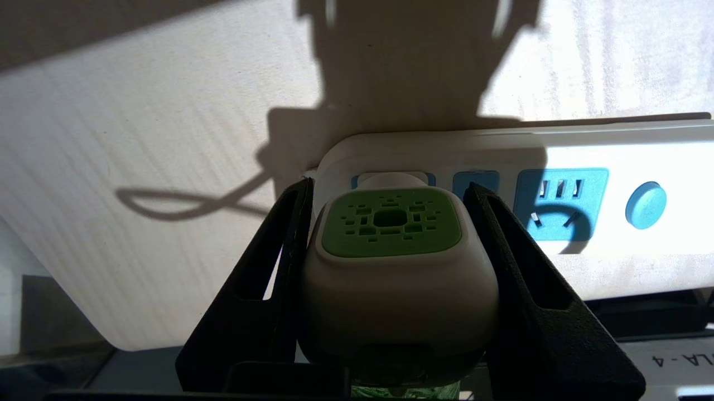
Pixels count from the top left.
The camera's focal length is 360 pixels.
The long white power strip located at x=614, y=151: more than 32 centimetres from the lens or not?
No.
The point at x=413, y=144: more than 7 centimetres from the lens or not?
Yes.
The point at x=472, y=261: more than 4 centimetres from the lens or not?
Yes.
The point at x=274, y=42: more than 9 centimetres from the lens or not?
Yes.
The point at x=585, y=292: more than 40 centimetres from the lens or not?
No.
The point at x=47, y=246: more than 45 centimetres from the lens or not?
No.
